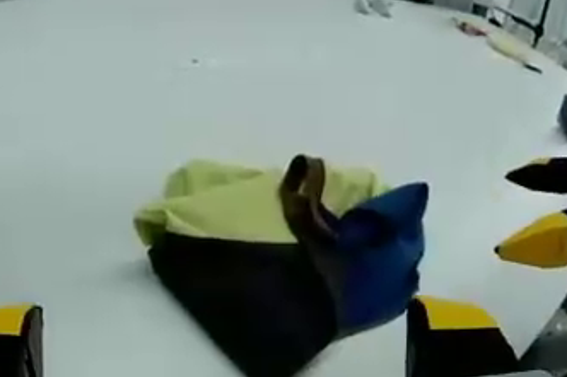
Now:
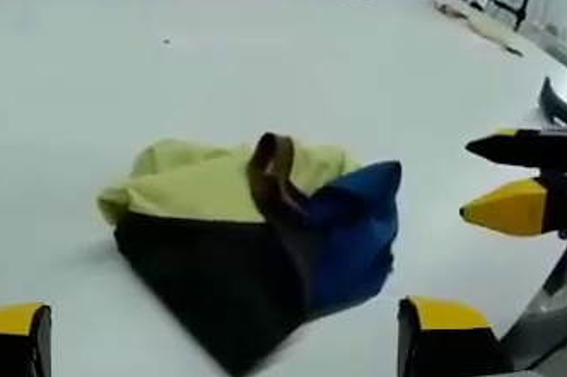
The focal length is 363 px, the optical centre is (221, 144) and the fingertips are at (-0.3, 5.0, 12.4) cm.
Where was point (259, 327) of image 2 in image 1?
[290, 346]
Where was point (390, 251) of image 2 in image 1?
[416, 271]
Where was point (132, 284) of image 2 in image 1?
[165, 302]
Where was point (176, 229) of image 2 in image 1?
[213, 249]
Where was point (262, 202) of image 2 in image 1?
[294, 223]
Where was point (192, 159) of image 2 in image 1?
[225, 180]
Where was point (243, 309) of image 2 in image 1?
[274, 328]
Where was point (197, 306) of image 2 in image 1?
[230, 325]
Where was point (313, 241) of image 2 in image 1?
[343, 261]
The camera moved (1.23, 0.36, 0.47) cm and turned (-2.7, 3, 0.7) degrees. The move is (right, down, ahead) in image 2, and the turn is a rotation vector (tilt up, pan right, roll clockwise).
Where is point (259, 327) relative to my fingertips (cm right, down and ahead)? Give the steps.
Match in image 1: (290, 346)
Lens distortion: too large to triangulate
Depth ~ 22.1 cm
Right of the camera ~ 2.5 cm
Down from the camera ~ 12.3 cm
Offset = (right, down, depth) - fingertips = (2.5, 12.3, 22.1) - (-0.3, 5.0, 12.4) = (2.8, 7.3, 9.7) cm
If I closed now, would that point be between the fingertips? no
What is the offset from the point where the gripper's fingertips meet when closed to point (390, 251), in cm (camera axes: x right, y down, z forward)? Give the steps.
Match in image 1: (416, 271)
Lens distortion: too large to triangulate
Depth ~ 27.3 cm
Right of the camera ~ 14.2 cm
Down from the camera ~ 9.0 cm
Offset = (right, down, depth) - fingertips = (14.2, 9.0, 27.3) - (-0.3, 5.0, 12.4) = (14.5, 4.0, 14.9) cm
If I closed now, would that point be between the fingertips? no
